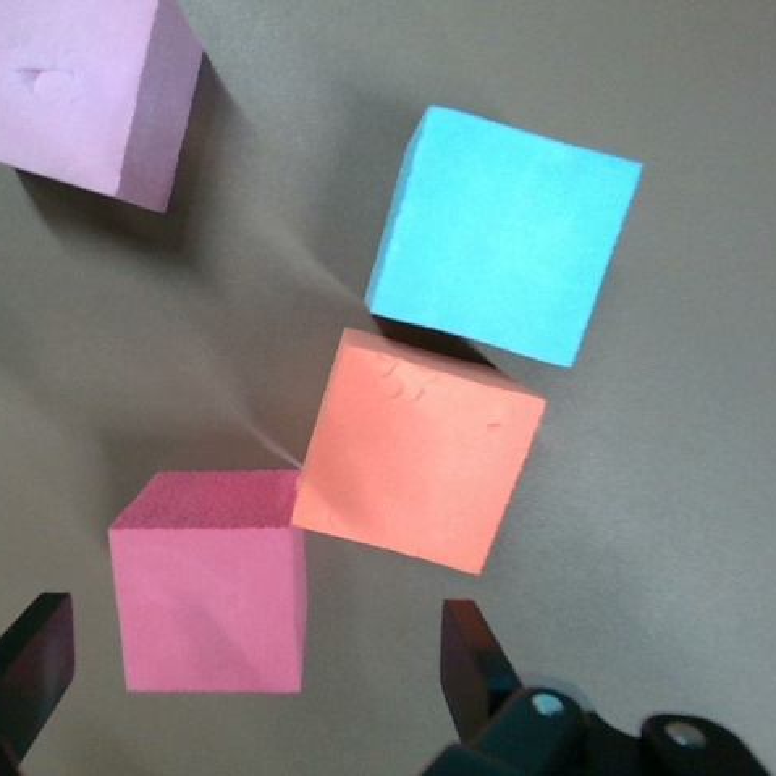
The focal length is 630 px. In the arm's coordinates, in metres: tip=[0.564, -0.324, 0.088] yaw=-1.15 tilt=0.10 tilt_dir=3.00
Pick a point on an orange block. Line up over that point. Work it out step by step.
Orange block: pixel (424, 435)
Going straight down, the gripper lands at: (271, 570)
Error right in the image ≈ 0.047 m
Error up in the image ≈ 0.044 m
Image right, in the arm's axes = (cos(yaw), sin(yaw)) = (cos(-1.15), sin(-1.15)) = (0.408, -0.913)
Image up, in the arm's axes = (-sin(yaw), cos(yaw)) = (0.913, 0.408)
Move = error right · image right + error up · image up = 0.047 · (0.408, -0.913) + 0.044 · (0.913, 0.408) = (0.059, -0.025) m
Goal = tip + move = (0.564, -0.324) + (0.059, -0.025) = (0.623, -0.349) m
Length of the move = √(0.059² + (-0.025)²) = 0.064 m
Lined up already (within 0.02 m)? 0.064 ≥ 0.02, so no
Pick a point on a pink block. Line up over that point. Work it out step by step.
Pink block: pixel (204, 548)
Going straight down, the gripper lands at: (271, 570)
Error right in the image ≈ -0.022 m
Error up in the image ≈ 0.008 m
Image right, in the arm's axes = (cos(yaw), sin(yaw)) = (cos(-1.15), sin(-1.15)) = (0.408, -0.913)
Image up, in the arm's axes = (-sin(yaw), cos(yaw)) = (0.913, 0.408)
Move = error right · image right + error up · image up = -0.022 · (0.408, -0.913) + 0.008 · (0.913, 0.408) = (-0.002, 0.023) m
Goal = tip + move = (0.564, -0.324) + (-0.002, 0.023) = (0.562, -0.301) m
Length of the move = √((-0.002)² + 0.023²) = 0.023 m
Lined up already (within 0.02 m)? 0.023 ≥ 0.02, so no
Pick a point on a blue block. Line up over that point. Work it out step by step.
Blue block: pixel (506, 217)
Going straight down, the gripper lands at: (271, 570)
Error right in the image ≈ 0.068 m
Error up in the image ≈ 0.106 m
Image right, in the arm's axes = (cos(yaw), sin(yaw)) = (cos(-1.15), sin(-1.15)) = (0.408, -0.913)
Image up, in the arm's axes = (-sin(yaw), cos(yaw)) = (0.913, 0.408)
Move = error right · image right + error up · image up = 0.068 · (0.408, -0.913) + 0.106 · (0.913, 0.408) = (0.125, -0.019) m
Goal = tip + move = (0.564, -0.324) + (0.125, -0.019) = (0.689, -0.343) m
Length of the move = √(0.125² + (-0.019)²) = 0.126 m
Lined up already (within 0.02 m)? 0.126 ≥ 0.02, so no
